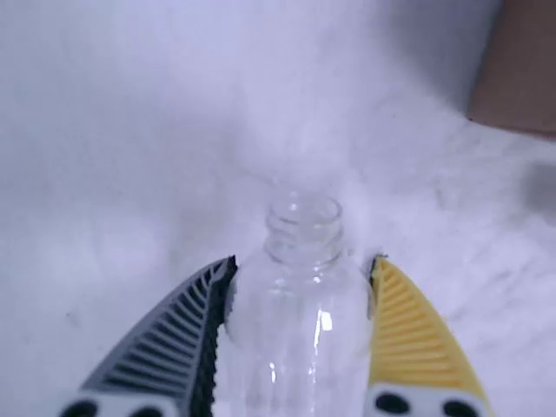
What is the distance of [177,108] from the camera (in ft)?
0.427

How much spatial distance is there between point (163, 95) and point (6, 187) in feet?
0.212

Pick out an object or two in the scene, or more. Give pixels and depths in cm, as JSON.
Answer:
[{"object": "open-necked bottle", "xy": [300, 304], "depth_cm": 11.3}]

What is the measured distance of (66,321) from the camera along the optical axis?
0.151 meters

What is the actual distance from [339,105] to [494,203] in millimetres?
67

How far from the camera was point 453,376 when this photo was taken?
0.083 m

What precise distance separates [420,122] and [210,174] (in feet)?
0.243

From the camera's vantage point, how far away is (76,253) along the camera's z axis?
144 millimetres

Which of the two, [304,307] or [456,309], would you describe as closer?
[304,307]

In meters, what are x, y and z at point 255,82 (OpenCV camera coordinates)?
(-0.007, -0.042, 0.129)

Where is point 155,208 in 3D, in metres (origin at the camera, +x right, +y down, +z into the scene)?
(-0.044, -0.001, 0.139)

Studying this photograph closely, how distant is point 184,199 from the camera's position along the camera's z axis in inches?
5.46

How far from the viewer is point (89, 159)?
0.134 meters

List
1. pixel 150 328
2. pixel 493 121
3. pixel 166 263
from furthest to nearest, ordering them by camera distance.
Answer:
pixel 166 263, pixel 493 121, pixel 150 328

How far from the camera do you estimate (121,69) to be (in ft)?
0.416

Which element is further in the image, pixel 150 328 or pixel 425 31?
pixel 425 31

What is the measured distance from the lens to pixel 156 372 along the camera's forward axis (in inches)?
3.29

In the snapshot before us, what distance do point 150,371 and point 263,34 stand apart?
10.2 cm
